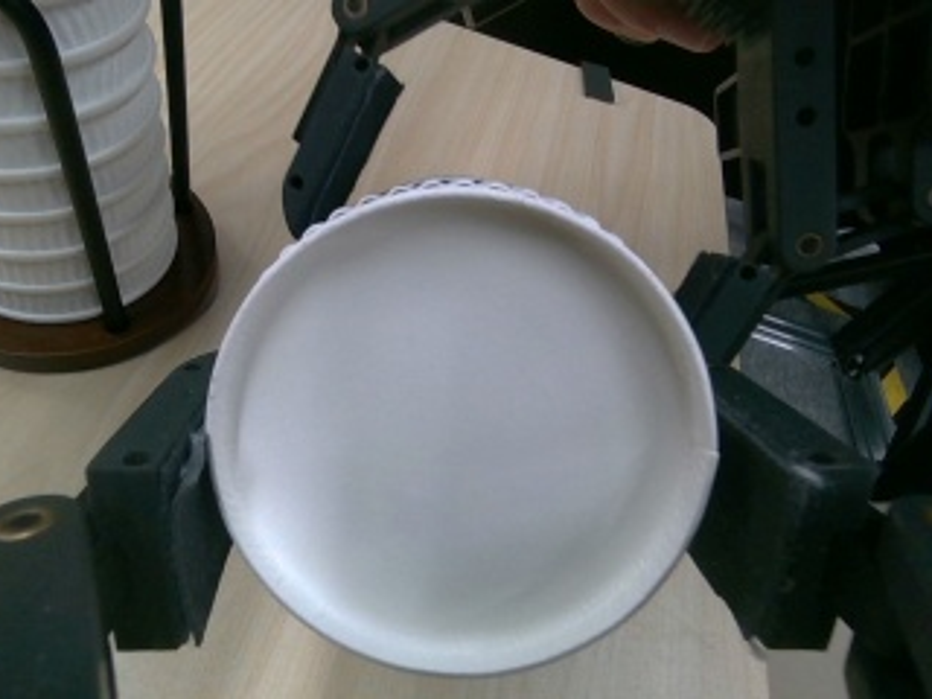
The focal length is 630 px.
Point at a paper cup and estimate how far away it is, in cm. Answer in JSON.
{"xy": [461, 429], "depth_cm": 7.8}
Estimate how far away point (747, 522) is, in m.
0.07
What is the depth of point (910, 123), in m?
0.11
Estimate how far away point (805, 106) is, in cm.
11.0
